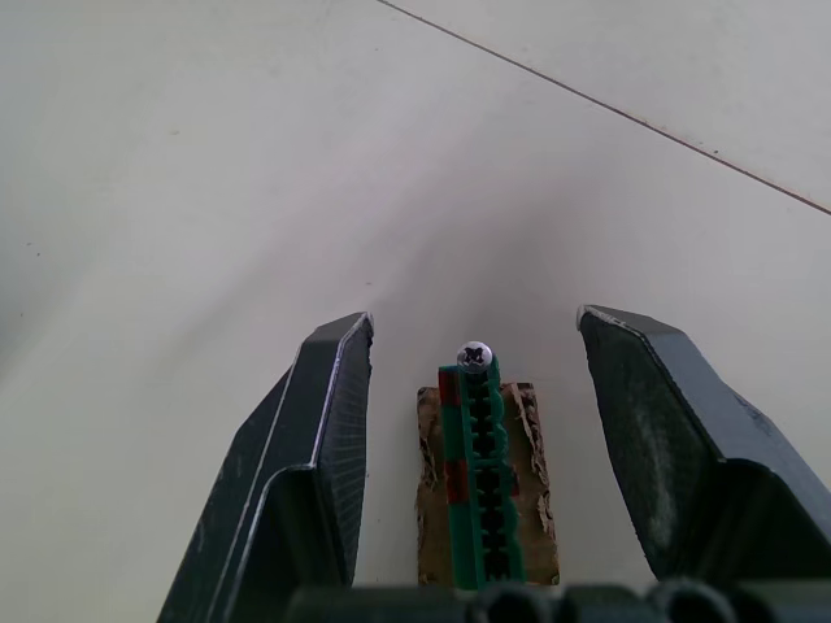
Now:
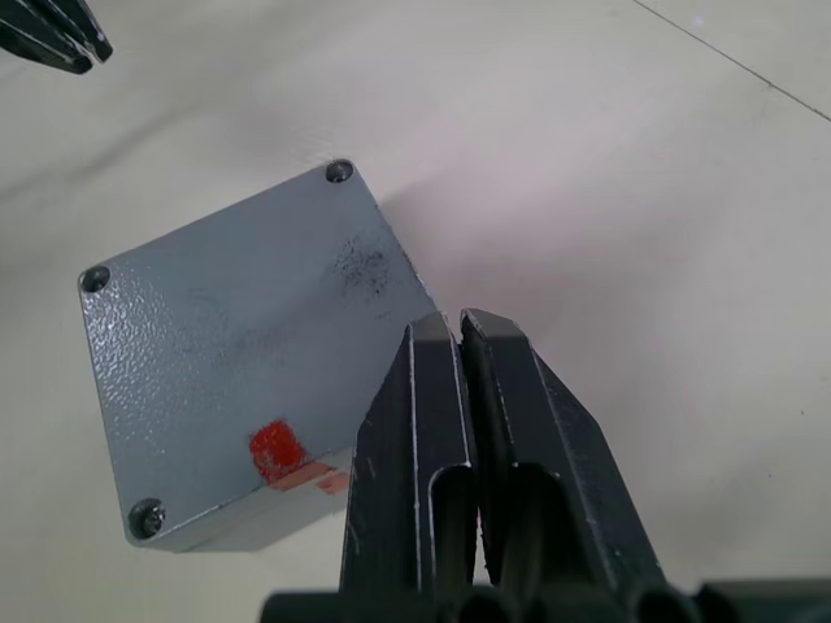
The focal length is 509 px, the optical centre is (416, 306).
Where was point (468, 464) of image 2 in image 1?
on the gripper
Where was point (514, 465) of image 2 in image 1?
on the gripper
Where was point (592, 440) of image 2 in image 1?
on the gripper
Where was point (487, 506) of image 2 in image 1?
on the gripper
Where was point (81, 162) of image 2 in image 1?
out of view
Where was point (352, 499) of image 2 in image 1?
on the gripper
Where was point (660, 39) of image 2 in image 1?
out of view
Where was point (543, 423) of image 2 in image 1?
on the gripper
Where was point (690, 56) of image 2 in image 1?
out of view
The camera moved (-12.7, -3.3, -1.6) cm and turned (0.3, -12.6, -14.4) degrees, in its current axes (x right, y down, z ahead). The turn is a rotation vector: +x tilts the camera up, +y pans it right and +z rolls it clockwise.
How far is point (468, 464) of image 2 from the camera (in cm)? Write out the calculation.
Match in image 1: it moves with the camera, so can't triangulate
Estimated depth: about 6.2 cm
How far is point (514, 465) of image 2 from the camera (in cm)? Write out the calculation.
Match in image 1: it moves with the camera, so can't triangulate
Estimated depth: about 6.1 cm
